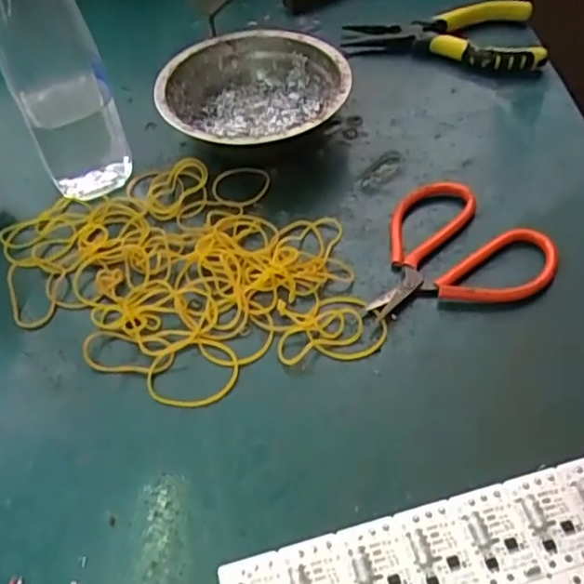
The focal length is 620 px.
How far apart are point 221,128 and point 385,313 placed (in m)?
0.175

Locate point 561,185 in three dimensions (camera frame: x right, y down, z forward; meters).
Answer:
(0.165, -0.065, 0.379)

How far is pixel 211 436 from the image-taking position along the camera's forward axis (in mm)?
295

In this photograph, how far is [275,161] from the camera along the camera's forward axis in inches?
16.01

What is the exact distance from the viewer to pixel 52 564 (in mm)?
262

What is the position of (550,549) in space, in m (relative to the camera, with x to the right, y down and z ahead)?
(0.106, 0.106, 0.253)

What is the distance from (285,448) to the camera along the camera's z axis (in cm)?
29.1

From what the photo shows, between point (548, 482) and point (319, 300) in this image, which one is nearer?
point (548, 482)

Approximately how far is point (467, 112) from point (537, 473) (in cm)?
25.6

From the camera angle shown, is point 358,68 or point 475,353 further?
point 358,68

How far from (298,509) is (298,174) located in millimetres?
223

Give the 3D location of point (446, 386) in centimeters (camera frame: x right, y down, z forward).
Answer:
(7.7, 4.7, 30.6)

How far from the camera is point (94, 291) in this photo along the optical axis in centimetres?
35.1

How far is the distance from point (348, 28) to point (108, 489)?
0.373m

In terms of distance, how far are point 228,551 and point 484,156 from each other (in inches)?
11.30

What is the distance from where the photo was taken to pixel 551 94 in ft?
1.411

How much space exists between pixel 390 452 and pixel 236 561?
8.3 cm

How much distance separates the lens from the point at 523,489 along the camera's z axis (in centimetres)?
27.0

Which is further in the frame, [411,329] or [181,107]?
[181,107]

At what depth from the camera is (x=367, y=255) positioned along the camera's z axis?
36.1 cm

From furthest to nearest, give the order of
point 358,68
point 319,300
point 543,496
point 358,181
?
1. point 358,68
2. point 358,181
3. point 319,300
4. point 543,496

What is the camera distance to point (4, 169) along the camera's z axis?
40.9cm

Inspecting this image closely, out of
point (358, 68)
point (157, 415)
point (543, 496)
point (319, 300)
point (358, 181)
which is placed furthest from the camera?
point (358, 68)
